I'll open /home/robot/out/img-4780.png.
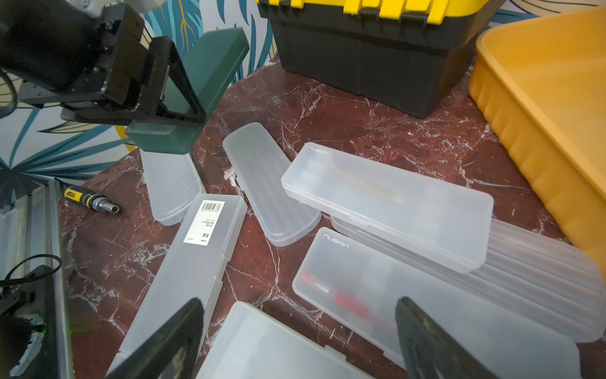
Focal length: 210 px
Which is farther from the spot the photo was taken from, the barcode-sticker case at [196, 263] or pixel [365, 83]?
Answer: Pixel [365, 83].
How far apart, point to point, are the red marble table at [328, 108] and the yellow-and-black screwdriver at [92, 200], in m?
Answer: 0.405 m.
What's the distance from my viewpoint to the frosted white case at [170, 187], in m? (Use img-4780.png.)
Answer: 0.321 m.
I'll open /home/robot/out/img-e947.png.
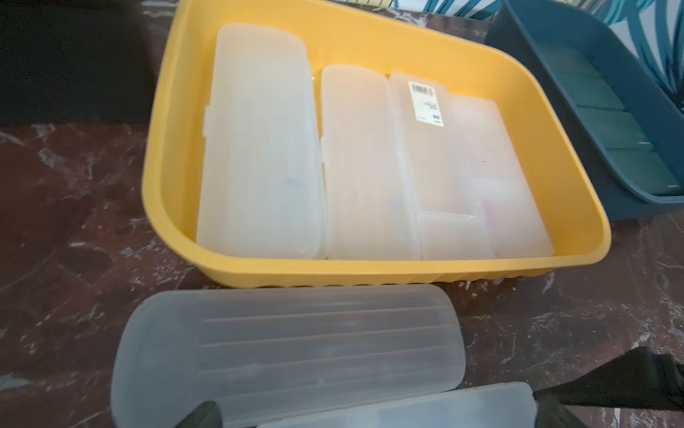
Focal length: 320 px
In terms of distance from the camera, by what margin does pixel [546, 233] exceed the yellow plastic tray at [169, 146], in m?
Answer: 0.089 m.
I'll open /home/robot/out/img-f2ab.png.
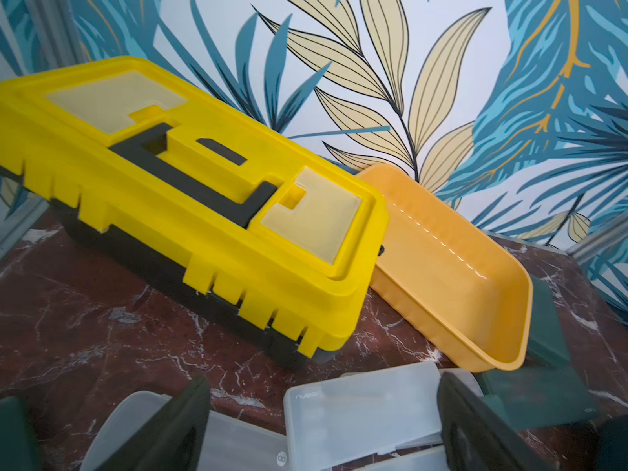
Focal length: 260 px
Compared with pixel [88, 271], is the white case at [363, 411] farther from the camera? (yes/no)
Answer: No.
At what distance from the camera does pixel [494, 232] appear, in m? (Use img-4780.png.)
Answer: 0.200 m.
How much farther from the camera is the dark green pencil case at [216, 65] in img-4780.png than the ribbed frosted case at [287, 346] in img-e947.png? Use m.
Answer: 0.047 m.
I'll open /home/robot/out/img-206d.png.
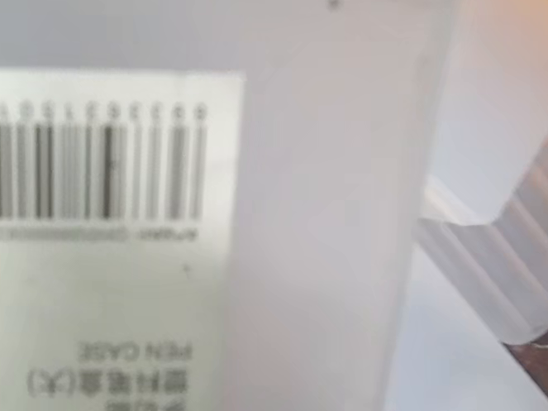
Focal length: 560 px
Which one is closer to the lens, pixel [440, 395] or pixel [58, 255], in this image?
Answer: Pixel [58, 255].
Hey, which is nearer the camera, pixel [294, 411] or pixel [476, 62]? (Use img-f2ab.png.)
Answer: Pixel [294, 411].
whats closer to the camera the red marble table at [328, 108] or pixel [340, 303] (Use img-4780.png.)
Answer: Pixel [340, 303].
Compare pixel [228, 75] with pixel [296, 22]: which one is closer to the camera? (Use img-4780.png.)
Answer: Pixel [228, 75].
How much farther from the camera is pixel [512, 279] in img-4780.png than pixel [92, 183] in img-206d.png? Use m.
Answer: 0.126 m.
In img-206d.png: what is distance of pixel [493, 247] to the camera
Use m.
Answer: 0.257 m.
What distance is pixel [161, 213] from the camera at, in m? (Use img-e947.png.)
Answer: 0.172 m.
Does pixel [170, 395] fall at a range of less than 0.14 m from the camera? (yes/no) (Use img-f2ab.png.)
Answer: No.
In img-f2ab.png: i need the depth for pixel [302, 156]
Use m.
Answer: 0.288 m.
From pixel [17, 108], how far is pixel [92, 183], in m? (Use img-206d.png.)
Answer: 0.010 m.
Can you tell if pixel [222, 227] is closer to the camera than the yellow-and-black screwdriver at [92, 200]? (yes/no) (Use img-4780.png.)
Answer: Yes.
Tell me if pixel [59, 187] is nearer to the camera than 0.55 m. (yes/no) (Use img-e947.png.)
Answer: Yes.
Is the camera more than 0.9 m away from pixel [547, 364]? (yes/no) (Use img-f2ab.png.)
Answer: No.
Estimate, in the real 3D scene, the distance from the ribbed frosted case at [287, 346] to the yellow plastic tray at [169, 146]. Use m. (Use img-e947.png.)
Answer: 0.134 m.
